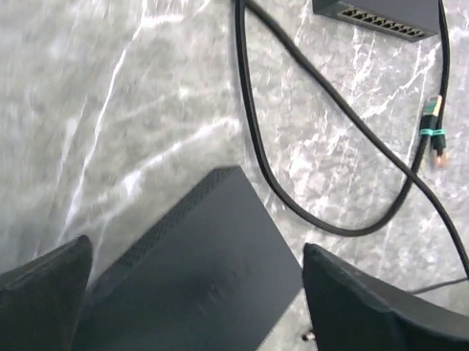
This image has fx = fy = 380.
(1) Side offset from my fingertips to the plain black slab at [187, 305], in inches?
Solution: 0.3 left
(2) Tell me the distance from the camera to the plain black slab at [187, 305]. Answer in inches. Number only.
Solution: 8.0
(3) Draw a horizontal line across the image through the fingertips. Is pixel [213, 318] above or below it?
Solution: below
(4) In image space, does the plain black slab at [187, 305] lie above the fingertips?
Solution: no
